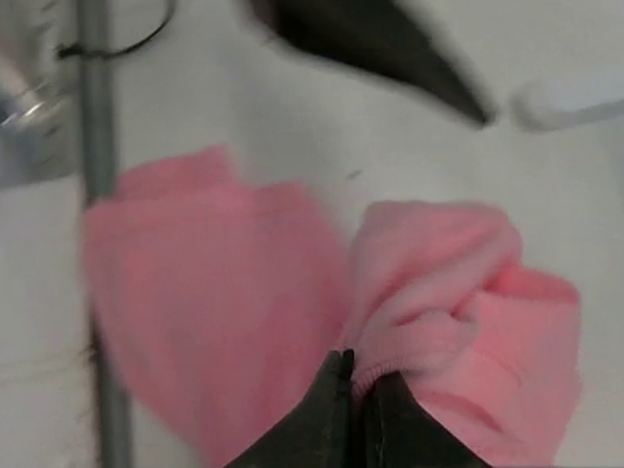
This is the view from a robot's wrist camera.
dist point column 137, row 459 to point column 277, row 164 (mm)? Tell me briefly. -> It comes to 207 mm.
With point column 192, row 408 as zero, what's the depth of point column 194, row 115 (mm)? Tell me briefly. -> Depth difference is 93 mm.
Determine whether point column 151, row 392 or point column 277, row 164 is closer to the camera. Tell me briefly. -> Point column 151, row 392, it seems.
From the camera's point of view, is point column 137, row 459 more than 200 mm away? -> yes
What is the direct line distance between point column 504, row 154 and point column 194, row 115 (mm)? Tell me briefly. -> Estimated: 220 mm.
